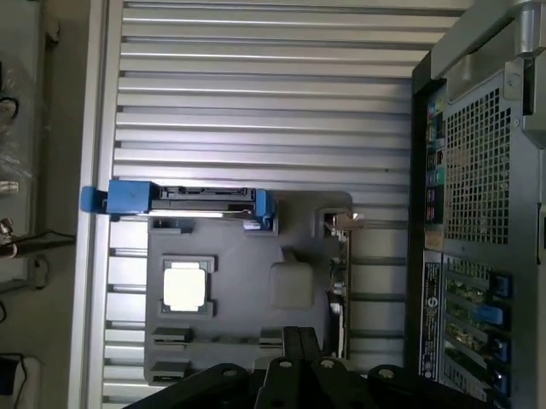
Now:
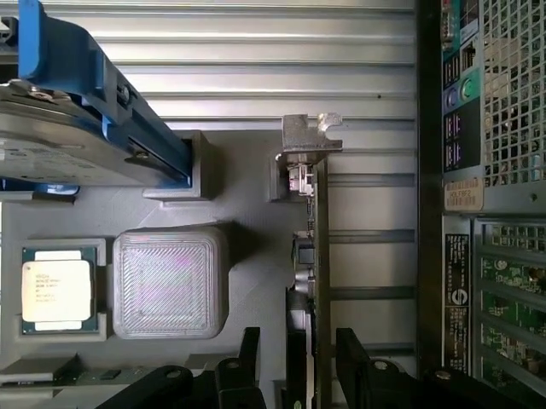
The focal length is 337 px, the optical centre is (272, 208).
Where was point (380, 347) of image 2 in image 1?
[381, 332]
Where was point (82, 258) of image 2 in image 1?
[199, 268]
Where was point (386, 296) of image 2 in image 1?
[387, 300]
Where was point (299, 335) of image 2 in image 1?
[335, 316]
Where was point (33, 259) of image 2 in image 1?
[170, 267]
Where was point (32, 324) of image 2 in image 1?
[169, 306]
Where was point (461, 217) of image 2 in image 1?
[435, 252]
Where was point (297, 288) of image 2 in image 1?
[334, 291]
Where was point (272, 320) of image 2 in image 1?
[313, 311]
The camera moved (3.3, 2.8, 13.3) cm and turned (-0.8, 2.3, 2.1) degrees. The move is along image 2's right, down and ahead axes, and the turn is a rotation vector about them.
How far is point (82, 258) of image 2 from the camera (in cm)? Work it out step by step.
In image 1: (199, 268)
Lens distortion: small
Corrected for the turn = (199, 268) rotated by (0.8, -2.3, -2.1) degrees = (187, 267)
Shift in x = 187 - 82 = 105 px
Pixels from centre = 187 - 272 = -85 px
Depth = (focal length * move right - pixels from centre * move ahead) / shift = (337 * 3.3 - (-85) * 13.3) / 105 = (1112.1 - (-1130.5)) / 105 = 2242.6 / 105 = 21.4 cm
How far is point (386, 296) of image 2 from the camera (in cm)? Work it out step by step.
In image 1: (387, 300)
Lens distortion: small
Corrected for the turn = (387, 300) rotated by (0.8, -2.3, -2.1) degrees = (375, 290)
Shift in x = 375 - 386 = -11 px
Pixels from centre = 375 - 272 = 103 px
Depth = (focal length * move right - pixels from centre * move ahead) / shift = (337 * 3.3 - 103 * 13.3) / (-11) = (1112.1 - 1369.9) / (-11) = -257.8 / (-11) = 23.4 cm
